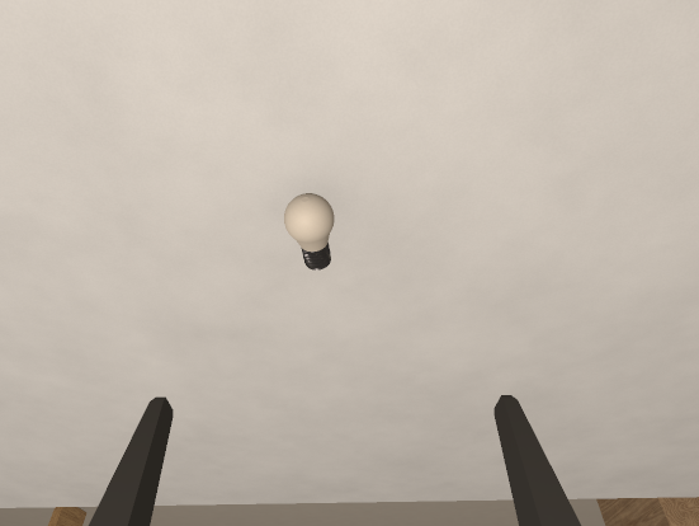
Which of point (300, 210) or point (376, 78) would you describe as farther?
point (300, 210)

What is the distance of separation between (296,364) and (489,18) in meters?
0.21

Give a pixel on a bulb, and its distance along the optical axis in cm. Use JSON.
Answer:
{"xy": [311, 228], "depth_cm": 17.8}

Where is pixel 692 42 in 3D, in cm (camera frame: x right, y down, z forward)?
(10.6, -6.8, 15.0)

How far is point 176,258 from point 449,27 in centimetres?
15.0

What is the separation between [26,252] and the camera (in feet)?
0.70

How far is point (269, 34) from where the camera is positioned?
14.4cm

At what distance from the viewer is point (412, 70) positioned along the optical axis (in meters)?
0.15

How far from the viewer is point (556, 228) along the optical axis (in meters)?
0.21

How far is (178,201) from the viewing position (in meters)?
0.19

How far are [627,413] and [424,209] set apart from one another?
25.6 cm

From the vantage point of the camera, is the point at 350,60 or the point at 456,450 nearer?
the point at 350,60

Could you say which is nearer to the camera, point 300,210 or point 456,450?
point 300,210

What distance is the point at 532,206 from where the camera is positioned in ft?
0.65

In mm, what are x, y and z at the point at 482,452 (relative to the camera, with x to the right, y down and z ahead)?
(111, 159, 395)

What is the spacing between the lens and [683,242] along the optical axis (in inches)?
8.43

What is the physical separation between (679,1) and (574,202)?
7.6 centimetres

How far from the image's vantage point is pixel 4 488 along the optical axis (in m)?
0.46
